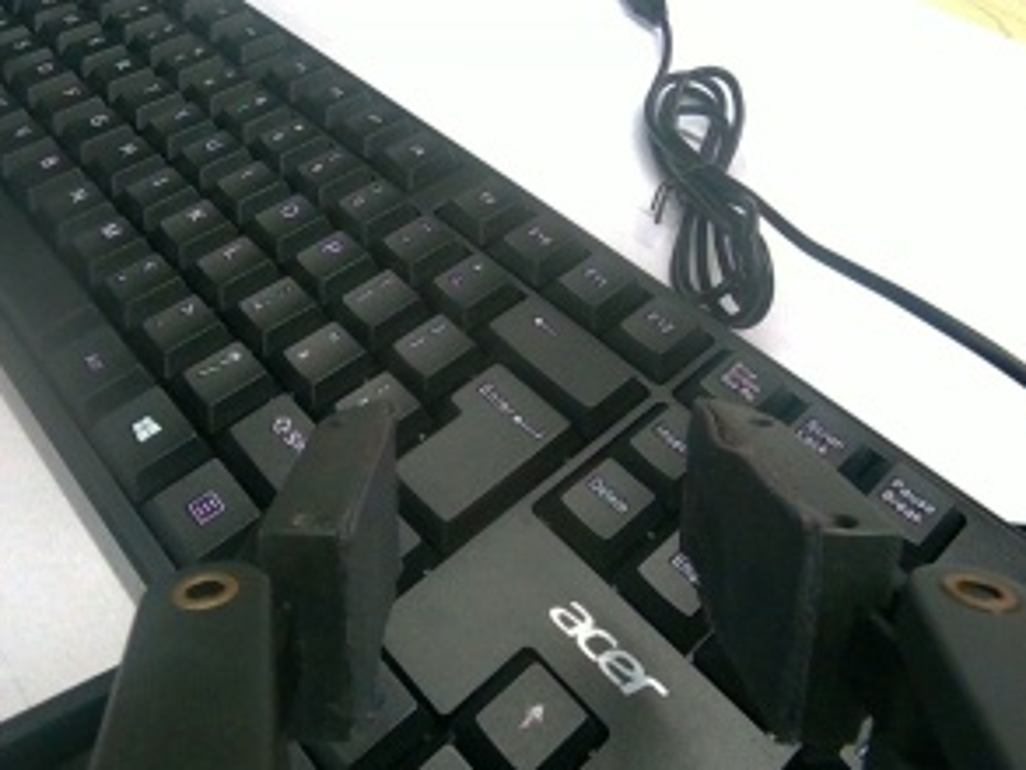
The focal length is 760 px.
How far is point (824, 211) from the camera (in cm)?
23.1
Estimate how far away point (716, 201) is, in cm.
20.8
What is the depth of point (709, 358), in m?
0.17
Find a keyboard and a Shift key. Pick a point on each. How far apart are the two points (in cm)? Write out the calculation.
Keyboard: at (236, 257), depth ≈ 18.1 cm
Shift key: at (488, 456), depth ≈ 14.7 cm
Difference in the image plane ≈ 7.5 cm
Depth difference = 18.1 - 14.7 = 3.4 cm
Straight-line distance = √(difference in the image plane² + depth difference²) = √(7.5² + 3.4²) = 8.2 cm
